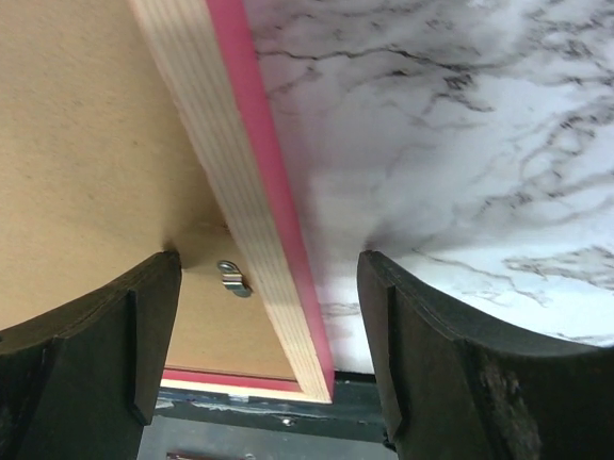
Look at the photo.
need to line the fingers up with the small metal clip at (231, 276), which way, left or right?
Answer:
left
